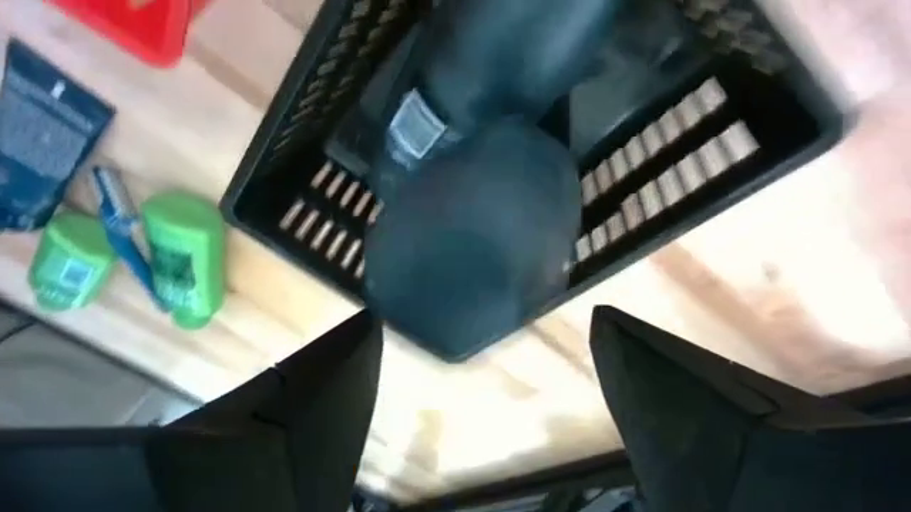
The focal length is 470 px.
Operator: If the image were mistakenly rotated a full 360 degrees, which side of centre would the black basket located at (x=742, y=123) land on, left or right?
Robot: right
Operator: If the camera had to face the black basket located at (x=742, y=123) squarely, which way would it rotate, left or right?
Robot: right
